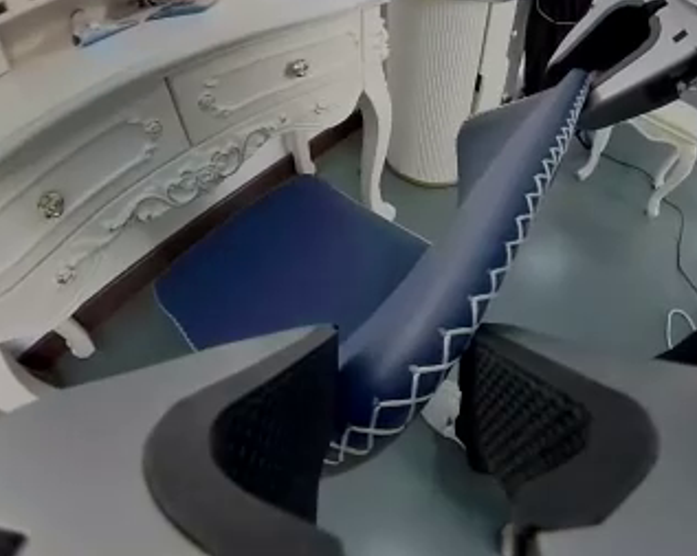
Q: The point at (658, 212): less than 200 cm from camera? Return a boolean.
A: true
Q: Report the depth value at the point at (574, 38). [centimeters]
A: approximately 17 cm
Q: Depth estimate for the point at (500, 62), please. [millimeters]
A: approximately 793 mm
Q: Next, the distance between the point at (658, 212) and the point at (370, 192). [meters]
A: approximately 1.22 m
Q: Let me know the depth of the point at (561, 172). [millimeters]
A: approximately 1193 mm
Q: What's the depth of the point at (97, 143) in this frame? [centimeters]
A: approximately 35 cm
